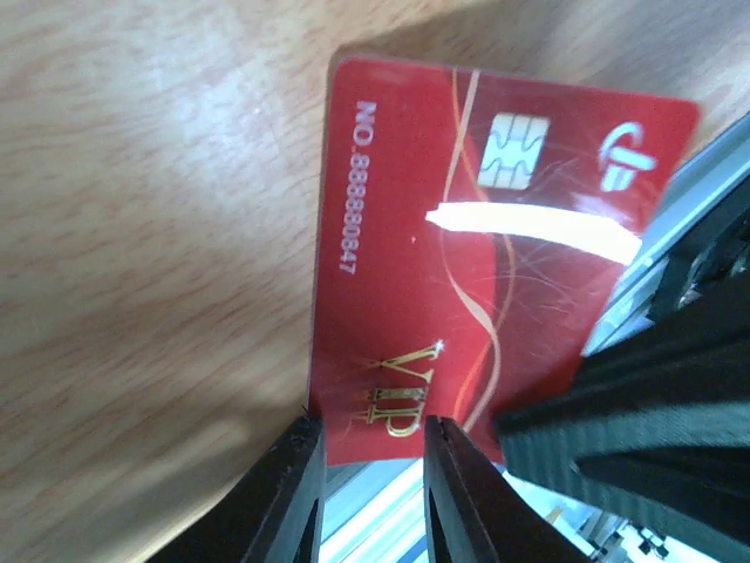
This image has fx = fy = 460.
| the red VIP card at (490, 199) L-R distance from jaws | 2 centimetres to the right |
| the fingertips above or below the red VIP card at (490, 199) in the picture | below |
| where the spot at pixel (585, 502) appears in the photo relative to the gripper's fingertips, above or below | below |
